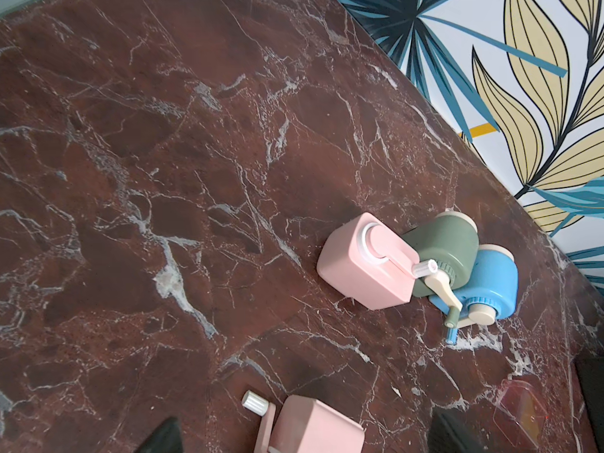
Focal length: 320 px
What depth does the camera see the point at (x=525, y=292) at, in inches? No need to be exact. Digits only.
20
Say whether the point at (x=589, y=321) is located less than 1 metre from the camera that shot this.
yep
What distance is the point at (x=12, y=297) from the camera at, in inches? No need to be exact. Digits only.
8
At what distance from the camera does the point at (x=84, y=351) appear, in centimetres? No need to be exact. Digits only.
22
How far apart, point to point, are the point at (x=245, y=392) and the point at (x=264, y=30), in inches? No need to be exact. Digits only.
15
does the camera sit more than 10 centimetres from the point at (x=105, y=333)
yep
